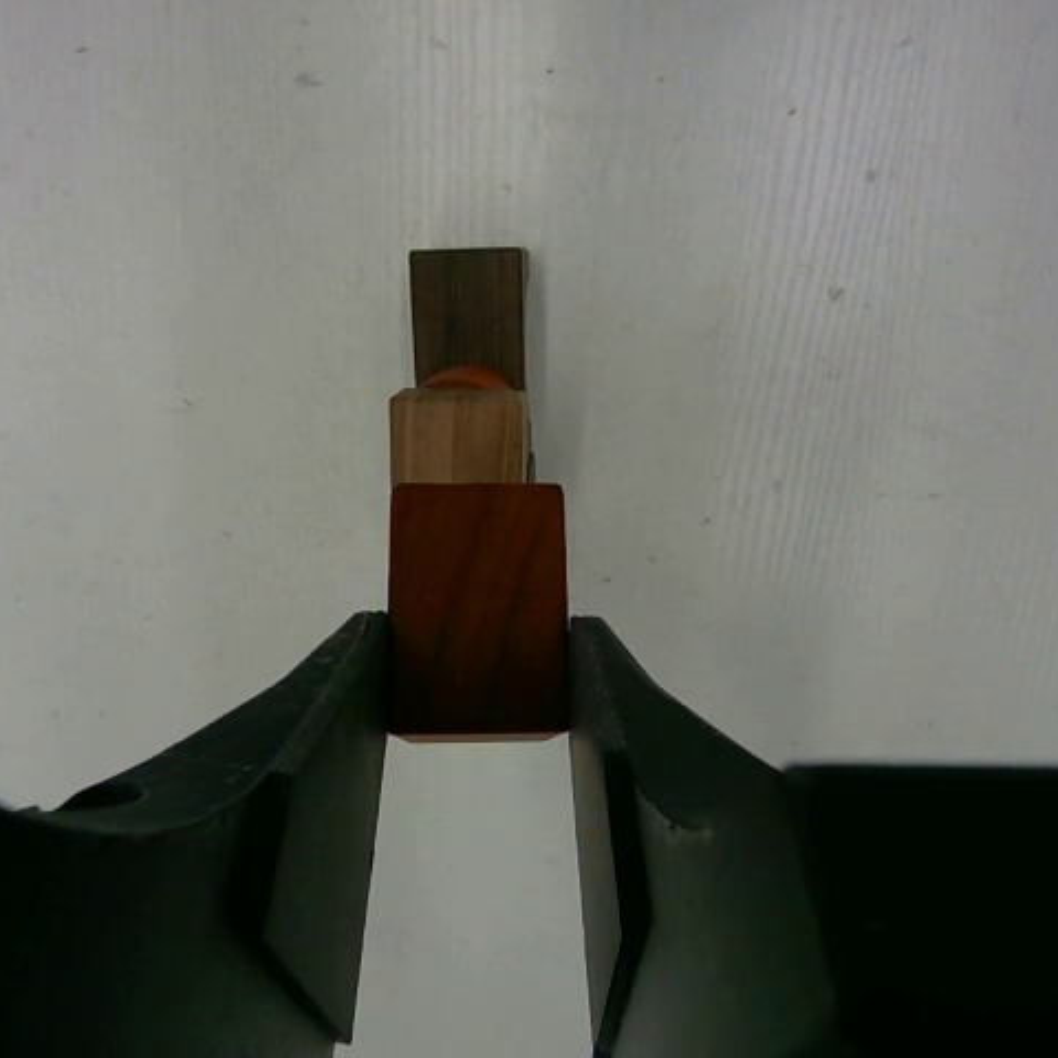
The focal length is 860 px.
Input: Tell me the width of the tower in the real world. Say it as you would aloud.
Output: three centimetres
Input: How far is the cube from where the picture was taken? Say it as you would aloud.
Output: fifteen centimetres
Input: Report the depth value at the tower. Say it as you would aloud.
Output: nineteen centimetres
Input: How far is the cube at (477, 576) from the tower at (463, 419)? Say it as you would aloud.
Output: six centimetres
